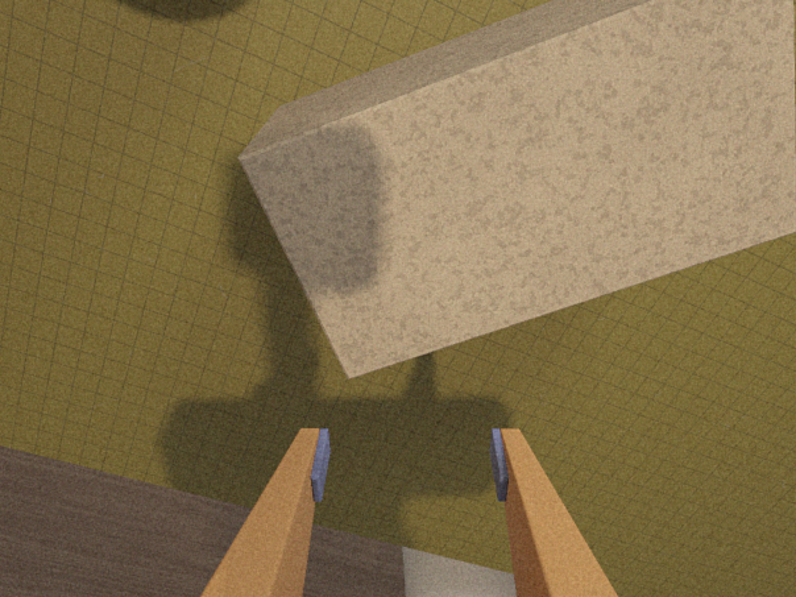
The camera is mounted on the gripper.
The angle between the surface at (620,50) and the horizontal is 0°.
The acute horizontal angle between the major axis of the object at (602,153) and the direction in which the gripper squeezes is 19°.
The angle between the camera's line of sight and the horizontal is 63°.
